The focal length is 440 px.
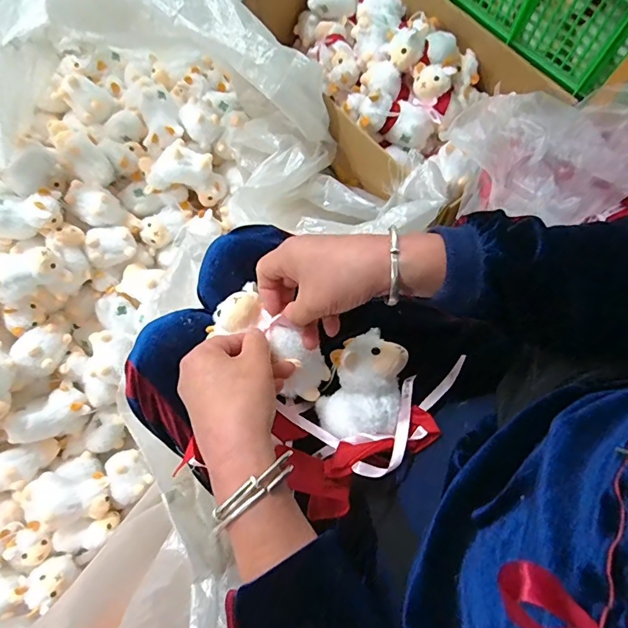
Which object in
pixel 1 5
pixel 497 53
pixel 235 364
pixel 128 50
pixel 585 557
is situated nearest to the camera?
pixel 585 557

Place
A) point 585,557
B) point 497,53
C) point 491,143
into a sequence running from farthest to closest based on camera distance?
point 497,53 > point 491,143 > point 585,557

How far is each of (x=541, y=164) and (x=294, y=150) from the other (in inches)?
14.64

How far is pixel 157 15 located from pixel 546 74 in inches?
23.96

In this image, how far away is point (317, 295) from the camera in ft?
1.127

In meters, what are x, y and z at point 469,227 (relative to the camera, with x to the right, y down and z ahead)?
(0.118, -0.066, 0.336)

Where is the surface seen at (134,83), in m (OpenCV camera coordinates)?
(-0.339, -0.434, 0.832)

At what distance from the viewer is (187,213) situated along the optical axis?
0.817 meters

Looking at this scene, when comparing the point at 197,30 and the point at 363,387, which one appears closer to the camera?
the point at 363,387

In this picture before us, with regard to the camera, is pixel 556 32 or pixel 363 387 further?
pixel 556 32

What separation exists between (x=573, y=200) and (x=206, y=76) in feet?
2.240

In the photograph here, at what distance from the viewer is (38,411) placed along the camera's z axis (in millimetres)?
723

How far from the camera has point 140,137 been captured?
2.664 ft

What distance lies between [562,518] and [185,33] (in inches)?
28.95

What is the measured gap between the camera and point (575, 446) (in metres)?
0.267

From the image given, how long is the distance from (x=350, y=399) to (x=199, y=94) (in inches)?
27.24

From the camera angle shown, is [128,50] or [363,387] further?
[128,50]

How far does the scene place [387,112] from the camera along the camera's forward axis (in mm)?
710

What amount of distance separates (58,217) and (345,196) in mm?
470

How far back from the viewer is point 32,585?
26.09 inches

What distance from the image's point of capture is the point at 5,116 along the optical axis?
0.637 meters

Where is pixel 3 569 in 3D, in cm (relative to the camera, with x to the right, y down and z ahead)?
(-48.3, 39.8, 68.7)

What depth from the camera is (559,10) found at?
0.643m
